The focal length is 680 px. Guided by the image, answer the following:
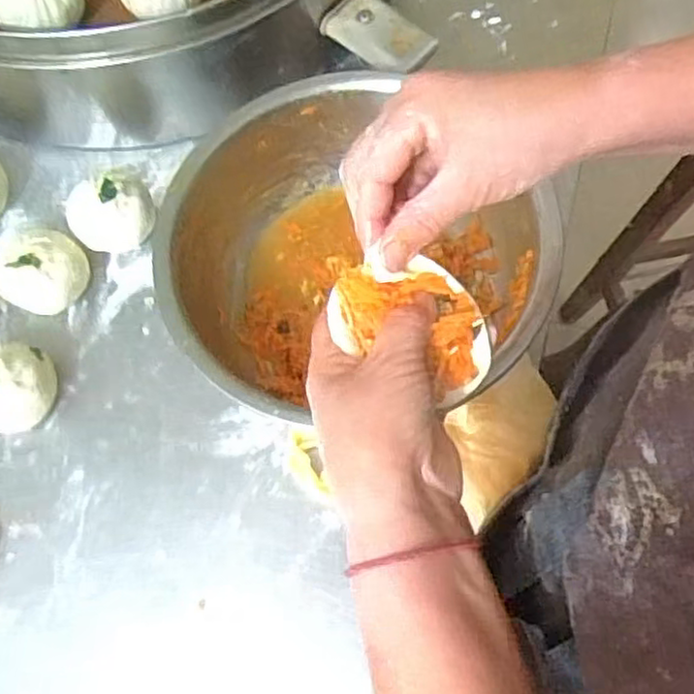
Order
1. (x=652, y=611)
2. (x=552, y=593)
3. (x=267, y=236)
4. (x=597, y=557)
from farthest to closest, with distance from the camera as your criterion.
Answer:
(x=267, y=236) → (x=552, y=593) → (x=597, y=557) → (x=652, y=611)

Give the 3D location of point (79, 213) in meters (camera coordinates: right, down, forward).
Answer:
(-0.193, -0.096, 0.503)

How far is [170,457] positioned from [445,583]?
0.892 ft

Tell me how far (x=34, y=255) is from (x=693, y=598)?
0.45 metres

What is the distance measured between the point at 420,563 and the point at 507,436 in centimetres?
18.8

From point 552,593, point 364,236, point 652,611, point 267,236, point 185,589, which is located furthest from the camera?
point 267,236

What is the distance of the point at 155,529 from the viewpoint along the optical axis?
466 mm

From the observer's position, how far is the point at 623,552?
0.670ft

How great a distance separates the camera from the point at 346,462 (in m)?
0.28

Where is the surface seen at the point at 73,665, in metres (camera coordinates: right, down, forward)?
(-0.177, 0.206, 0.446)

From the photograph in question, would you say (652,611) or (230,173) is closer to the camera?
(652,611)

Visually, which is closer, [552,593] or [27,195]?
[552,593]

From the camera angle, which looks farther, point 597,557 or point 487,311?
point 487,311

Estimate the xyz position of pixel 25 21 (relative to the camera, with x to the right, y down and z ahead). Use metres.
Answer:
(-0.221, -0.224, 0.483)

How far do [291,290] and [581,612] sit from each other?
33.4 cm

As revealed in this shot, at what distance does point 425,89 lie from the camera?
0.30m

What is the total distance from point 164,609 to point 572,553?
32.1 centimetres

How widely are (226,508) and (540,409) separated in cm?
22.0

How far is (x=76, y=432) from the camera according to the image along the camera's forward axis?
48.6cm

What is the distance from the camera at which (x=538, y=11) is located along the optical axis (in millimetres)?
590

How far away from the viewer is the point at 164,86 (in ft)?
1.64

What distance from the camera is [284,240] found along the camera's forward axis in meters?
0.52

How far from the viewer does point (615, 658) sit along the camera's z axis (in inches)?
7.56
